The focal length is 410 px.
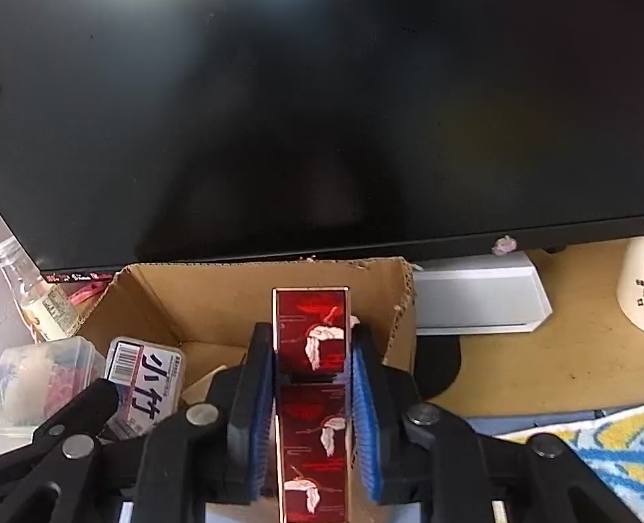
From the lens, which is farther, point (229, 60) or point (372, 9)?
point (229, 60)

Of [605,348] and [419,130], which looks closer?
[419,130]

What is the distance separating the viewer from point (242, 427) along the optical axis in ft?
0.242

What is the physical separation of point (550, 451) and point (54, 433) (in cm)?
15.5

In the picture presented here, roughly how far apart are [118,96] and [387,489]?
0.825ft

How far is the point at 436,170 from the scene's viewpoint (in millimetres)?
230

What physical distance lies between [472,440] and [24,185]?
0.373 meters

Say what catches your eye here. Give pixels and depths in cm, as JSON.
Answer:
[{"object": "clip box", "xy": [40, 382], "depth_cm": 15.9}]

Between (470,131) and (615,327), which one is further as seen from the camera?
(615,327)

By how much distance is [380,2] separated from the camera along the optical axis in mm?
166

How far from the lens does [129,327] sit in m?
0.324

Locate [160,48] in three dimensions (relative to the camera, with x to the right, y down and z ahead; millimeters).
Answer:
(-91, -119, 195)

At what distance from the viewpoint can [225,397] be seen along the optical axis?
88 millimetres

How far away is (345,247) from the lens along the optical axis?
280 millimetres

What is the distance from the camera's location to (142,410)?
236 millimetres

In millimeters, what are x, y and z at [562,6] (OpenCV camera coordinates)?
(121, -123, 148)

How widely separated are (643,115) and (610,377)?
0.191 metres

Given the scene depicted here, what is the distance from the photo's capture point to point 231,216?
0.276m
